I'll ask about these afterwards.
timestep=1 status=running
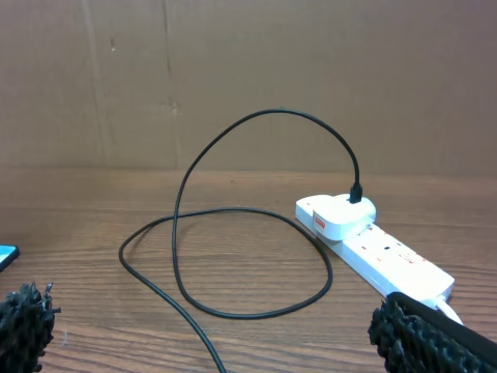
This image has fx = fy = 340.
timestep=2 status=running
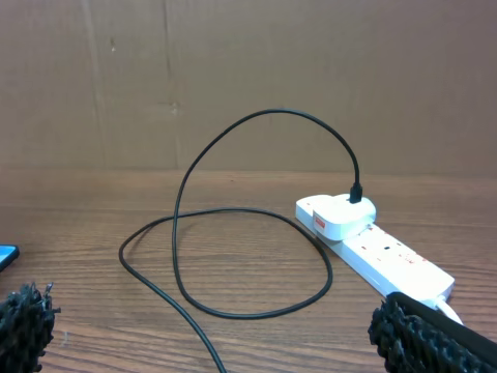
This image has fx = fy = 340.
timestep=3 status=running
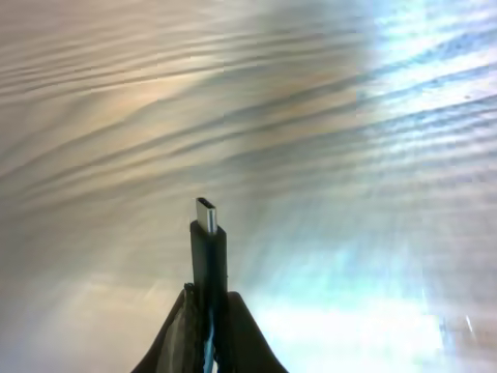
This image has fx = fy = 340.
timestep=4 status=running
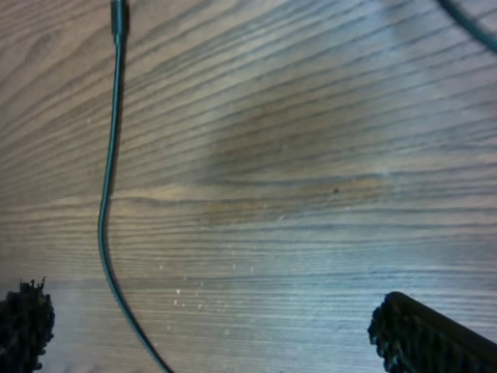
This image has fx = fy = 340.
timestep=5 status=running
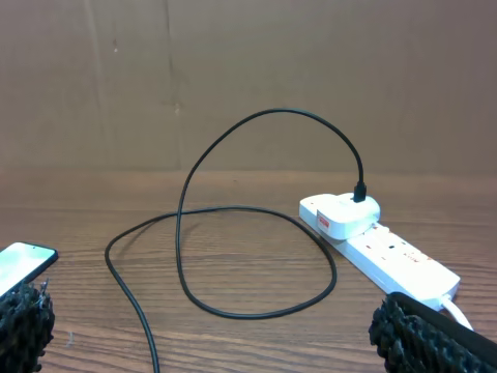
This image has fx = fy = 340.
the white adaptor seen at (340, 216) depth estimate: 15.2 in
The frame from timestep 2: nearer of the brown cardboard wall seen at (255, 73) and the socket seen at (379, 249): The socket
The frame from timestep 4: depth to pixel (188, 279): 9.9 in
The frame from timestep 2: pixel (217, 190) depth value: 22.1 in
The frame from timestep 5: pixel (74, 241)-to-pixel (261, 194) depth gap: 4.6 in
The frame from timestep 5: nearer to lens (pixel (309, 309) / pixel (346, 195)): Pixel (309, 309)
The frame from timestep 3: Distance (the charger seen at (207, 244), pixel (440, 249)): 4.9 in
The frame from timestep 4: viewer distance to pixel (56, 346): 12.3 in
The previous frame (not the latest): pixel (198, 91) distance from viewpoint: 8.2 in
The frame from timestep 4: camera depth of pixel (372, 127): 7.6 in
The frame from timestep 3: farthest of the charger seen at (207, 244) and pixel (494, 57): Pixel (494, 57)
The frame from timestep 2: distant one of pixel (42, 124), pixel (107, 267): Pixel (42, 124)
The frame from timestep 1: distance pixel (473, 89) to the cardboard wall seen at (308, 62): 10.4 in
